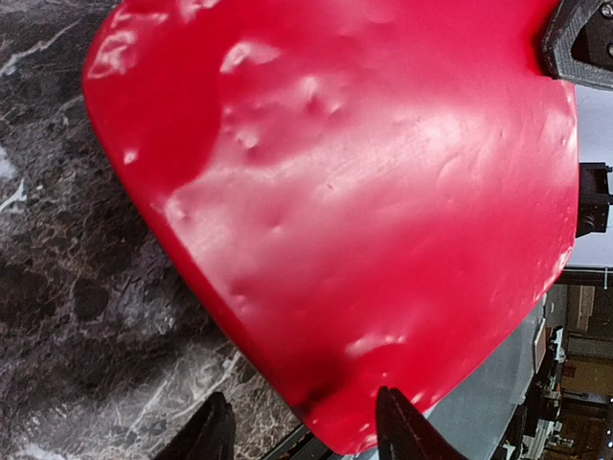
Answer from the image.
(1) The spot at pixel (299,310) is how far from the spot at pixel (536,267)?
a. 0.12 m
b. 0.25 m
Solution: a
(2) The spot at pixel (190,168) is how far from the spot at pixel (347,135)?
a. 0.04 m
b. 0.08 m
Solution: a
(3) The spot at pixel (406,331) is how far from the spot at pixel (38,142)?
a. 0.24 m
b. 0.37 m
c. 0.58 m
d. 0.15 m
Solution: d
